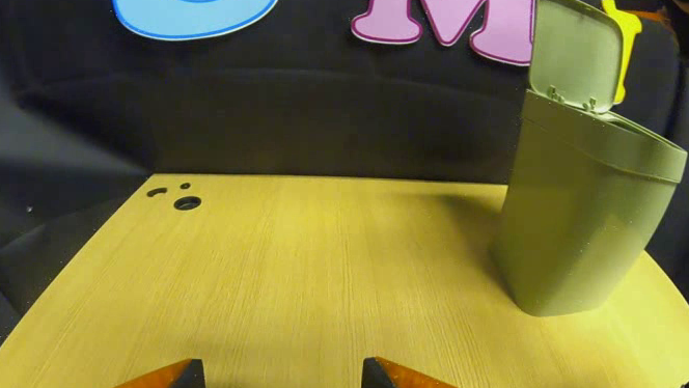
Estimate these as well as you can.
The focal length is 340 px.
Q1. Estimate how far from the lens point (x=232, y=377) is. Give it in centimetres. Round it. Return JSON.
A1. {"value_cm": 27}

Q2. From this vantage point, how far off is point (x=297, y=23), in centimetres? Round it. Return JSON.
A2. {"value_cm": 46}

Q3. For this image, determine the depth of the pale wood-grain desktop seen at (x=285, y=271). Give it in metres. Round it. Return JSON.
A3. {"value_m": 0.44}

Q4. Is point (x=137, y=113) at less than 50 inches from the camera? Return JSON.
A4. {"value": true}

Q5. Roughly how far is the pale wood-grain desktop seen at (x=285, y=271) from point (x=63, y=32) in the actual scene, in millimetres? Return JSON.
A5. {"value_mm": 618}

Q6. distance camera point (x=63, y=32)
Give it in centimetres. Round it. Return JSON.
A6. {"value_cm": 36}

